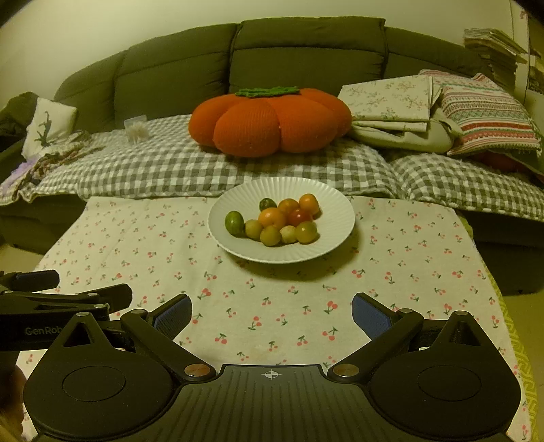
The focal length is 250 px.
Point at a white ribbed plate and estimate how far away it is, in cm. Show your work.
Pixel: (335, 223)
Opposite edges: (207, 220), (354, 220)
Apparent size = 354 - 207 = 147 px
True size ≈ 20.7 cm
Depth = focal length * true size / apparent size = 250 * 20.7 / 147 = 35.2 cm
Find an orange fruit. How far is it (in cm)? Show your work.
Pixel: (271, 217)
Opposite edges: (259, 215), (286, 220)
Apparent size = sqrt((286 - 259)^2 + (220 - 215)^2) = 27 px
True size ≈ 3.9 cm
Depth = focal length * true size / apparent size = 250 * 3.9 / 27 = 36.1 cm
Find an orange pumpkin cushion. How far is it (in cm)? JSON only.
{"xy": [297, 121], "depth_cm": 42.2}
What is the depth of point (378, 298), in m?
0.283
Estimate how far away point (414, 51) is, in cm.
66.3
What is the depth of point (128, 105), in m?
0.898
